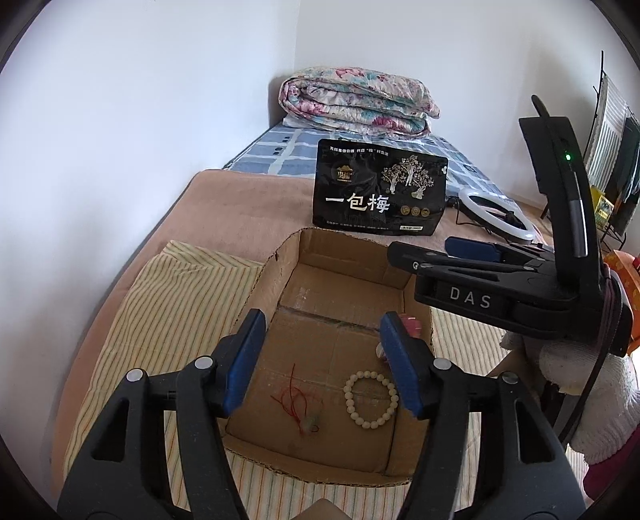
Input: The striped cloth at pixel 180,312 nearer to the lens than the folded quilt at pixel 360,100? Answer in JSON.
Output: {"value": true}
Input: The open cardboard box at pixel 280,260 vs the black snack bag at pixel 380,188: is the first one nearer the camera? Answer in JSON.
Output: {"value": true}
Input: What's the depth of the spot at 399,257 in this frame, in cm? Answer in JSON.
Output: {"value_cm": 16.5}
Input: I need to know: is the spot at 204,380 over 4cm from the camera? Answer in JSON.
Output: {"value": true}
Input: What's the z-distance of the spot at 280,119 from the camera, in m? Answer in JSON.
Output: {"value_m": 1.186}
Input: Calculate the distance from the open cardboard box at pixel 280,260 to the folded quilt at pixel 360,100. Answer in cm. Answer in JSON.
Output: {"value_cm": 98.4}
